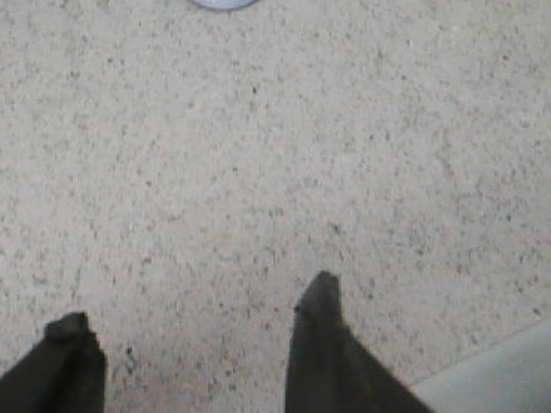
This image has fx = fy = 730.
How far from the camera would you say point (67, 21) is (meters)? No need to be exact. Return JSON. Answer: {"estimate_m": 0.36}
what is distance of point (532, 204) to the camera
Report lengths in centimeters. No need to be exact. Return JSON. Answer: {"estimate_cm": 36}
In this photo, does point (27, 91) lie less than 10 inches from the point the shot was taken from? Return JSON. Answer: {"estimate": false}
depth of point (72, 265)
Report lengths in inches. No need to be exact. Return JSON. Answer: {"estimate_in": 13}
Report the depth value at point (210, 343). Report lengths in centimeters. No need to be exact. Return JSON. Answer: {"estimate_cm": 32}
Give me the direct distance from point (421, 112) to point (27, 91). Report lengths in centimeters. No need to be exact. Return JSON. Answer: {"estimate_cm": 19}
